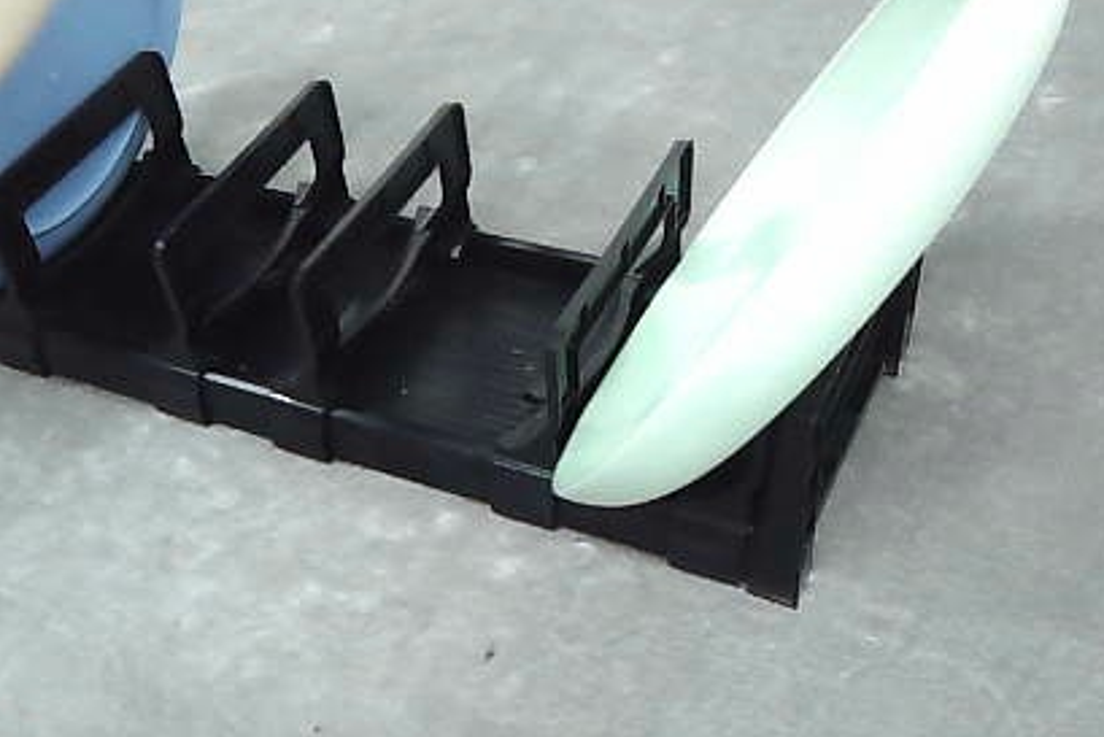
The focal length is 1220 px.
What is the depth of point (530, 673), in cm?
36.1
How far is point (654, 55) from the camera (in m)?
0.560
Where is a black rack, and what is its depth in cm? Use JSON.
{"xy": [422, 346], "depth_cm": 44.5}
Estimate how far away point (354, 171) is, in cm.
53.4
